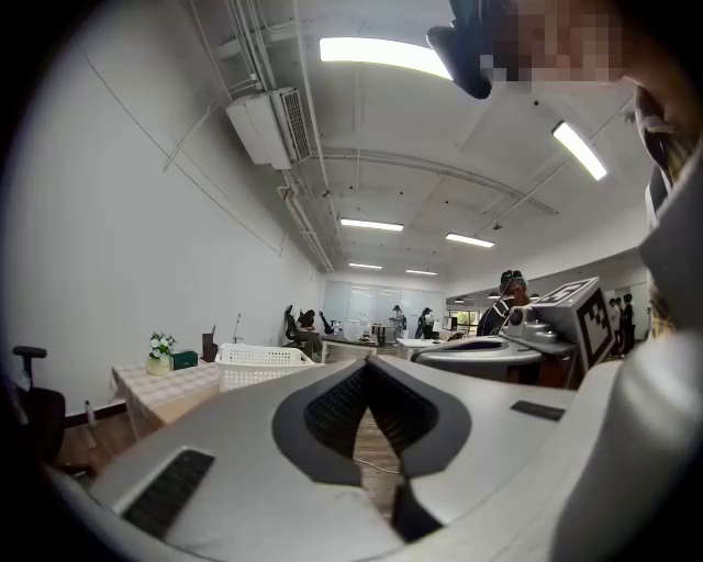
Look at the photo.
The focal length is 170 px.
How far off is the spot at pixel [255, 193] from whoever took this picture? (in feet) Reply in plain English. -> The distance from the camera to the spot at pixel [255, 193] is 6.6 feet.
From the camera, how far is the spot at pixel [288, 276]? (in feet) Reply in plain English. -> Measured from the camera, the spot at pixel [288, 276] is 11.8 feet away.
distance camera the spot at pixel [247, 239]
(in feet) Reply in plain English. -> The image puts the spot at pixel [247, 239] at a depth of 6.8 feet.
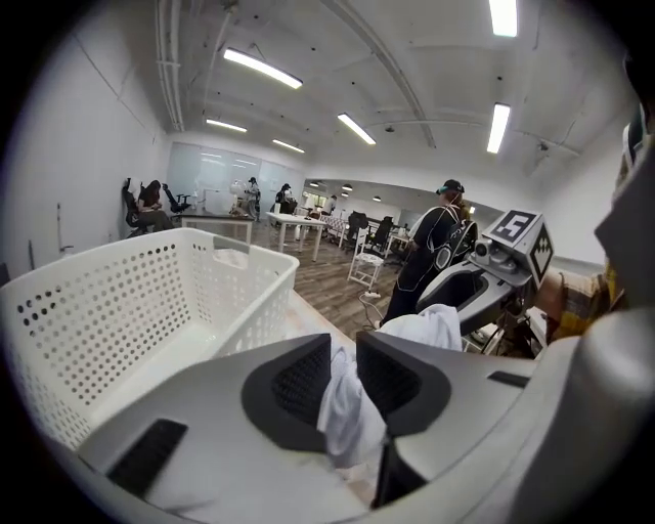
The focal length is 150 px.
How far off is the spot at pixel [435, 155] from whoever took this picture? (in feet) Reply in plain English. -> The distance from the camera to the spot at pixel [435, 155] is 10.3 feet.
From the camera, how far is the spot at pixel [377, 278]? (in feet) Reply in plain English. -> Measured from the camera, the spot at pixel [377, 278] is 9.0 feet away.
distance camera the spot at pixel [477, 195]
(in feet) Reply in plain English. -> The image puts the spot at pixel [477, 195] at a depth of 9.0 feet.
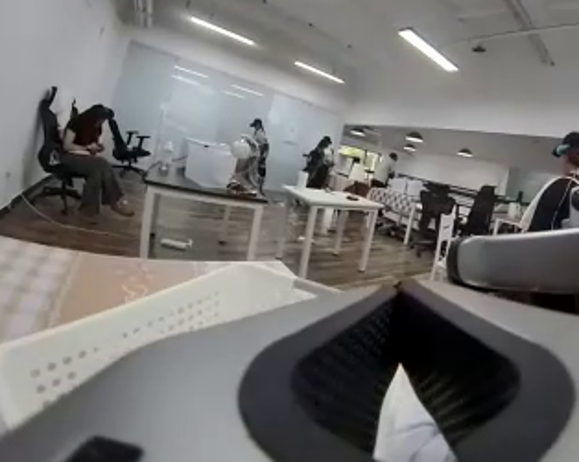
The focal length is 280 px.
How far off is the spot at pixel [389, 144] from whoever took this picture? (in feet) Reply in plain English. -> The distance from the camera to the spot at pixel [389, 144] is 17.3 feet.
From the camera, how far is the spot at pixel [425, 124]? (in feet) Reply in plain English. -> Measured from the camera, the spot at pixel [425, 124] is 14.9 feet away.
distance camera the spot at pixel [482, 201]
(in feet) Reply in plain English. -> The image puts the spot at pixel [482, 201] at a depth of 11.9 feet.
